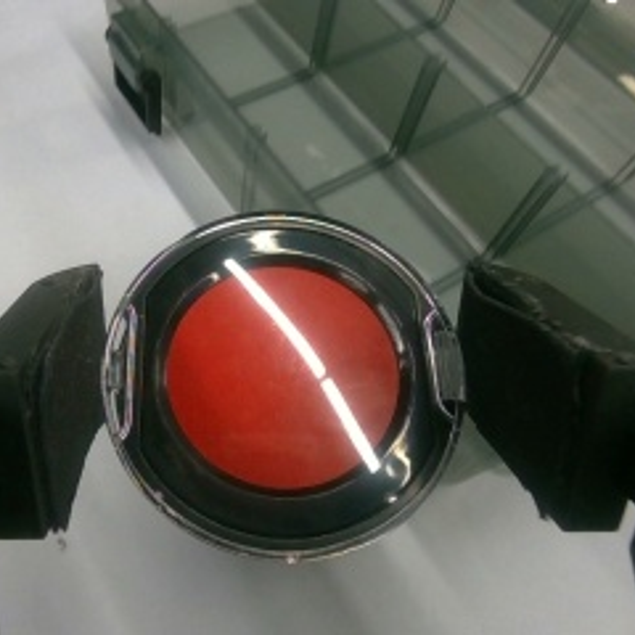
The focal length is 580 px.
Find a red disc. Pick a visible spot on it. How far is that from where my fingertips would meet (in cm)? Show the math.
Where the fingertips would meet: pixel (285, 350), depth ≈ 11.2 cm
Red disc: pixel (281, 355), depth ≈ 8.8 cm
Ahead = object depth − fingertip depth = 8.8 − 11.2 = -2.4 cm
Right of the fingertips ≈ -0.2 cm
Down from the fingertips ≈ -0.1 cm
Straight-line distance = √(ahead² + right² + down²) = √((-2.4)² + (-0.2)² + (-0.1)²) = 2.4 cm
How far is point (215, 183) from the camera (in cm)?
18.5
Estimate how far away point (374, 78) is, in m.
0.191
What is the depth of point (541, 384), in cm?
8.0
